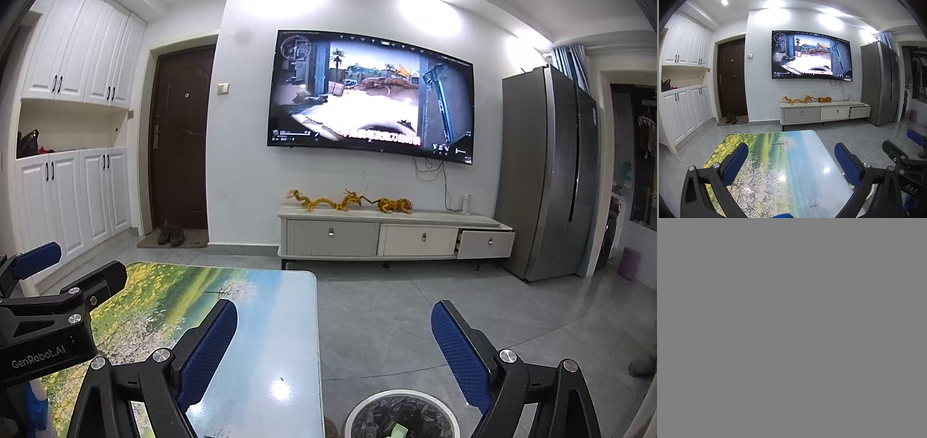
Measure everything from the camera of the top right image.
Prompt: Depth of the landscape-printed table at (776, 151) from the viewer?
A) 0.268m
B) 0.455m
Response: B

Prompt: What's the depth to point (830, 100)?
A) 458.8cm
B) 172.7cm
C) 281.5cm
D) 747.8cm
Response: B

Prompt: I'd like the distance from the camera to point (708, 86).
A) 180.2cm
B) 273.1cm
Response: A

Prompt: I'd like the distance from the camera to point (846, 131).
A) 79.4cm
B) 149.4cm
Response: B

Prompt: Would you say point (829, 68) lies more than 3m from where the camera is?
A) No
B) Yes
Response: A

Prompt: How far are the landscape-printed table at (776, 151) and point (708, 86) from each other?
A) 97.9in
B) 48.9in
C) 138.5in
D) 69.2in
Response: A

